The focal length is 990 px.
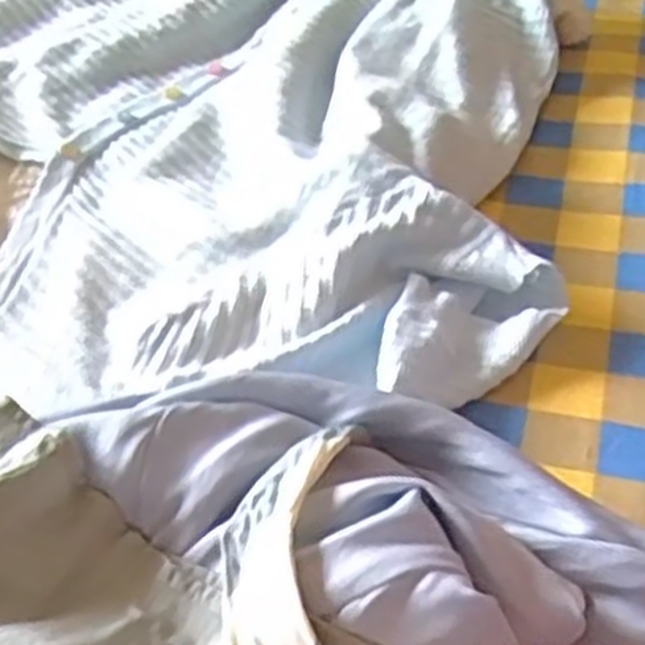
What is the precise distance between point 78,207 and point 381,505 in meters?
0.28

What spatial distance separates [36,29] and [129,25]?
0.07 m

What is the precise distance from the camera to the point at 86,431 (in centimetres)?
40.6

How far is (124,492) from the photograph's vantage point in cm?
39.2

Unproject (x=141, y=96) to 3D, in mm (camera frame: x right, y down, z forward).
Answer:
(-116, -143, 636)

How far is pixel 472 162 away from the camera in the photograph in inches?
22.75

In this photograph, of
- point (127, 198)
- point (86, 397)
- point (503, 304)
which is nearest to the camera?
point (86, 397)

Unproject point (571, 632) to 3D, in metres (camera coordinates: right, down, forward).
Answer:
(0.088, 0.110, 0.353)

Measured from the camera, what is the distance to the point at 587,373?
479 mm

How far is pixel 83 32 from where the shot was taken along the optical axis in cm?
67.7

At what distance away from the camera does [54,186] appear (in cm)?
56.7

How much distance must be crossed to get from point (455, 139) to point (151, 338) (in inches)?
8.61

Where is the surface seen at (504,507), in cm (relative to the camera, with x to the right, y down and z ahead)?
(7.3, 7.5, 40.6)

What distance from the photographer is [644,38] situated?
0.72 metres

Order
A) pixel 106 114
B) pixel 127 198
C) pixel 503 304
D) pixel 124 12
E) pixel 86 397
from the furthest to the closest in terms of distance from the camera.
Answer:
pixel 124 12
pixel 106 114
pixel 127 198
pixel 503 304
pixel 86 397

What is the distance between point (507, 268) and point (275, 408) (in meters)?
0.14

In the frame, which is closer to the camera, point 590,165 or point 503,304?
point 503,304

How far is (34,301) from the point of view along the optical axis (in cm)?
48.7

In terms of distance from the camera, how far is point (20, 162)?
1.915 feet

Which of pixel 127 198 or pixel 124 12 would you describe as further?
pixel 124 12

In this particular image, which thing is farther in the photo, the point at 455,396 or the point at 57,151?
the point at 57,151

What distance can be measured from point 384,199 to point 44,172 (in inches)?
8.08

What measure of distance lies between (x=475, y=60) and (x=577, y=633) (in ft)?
1.26
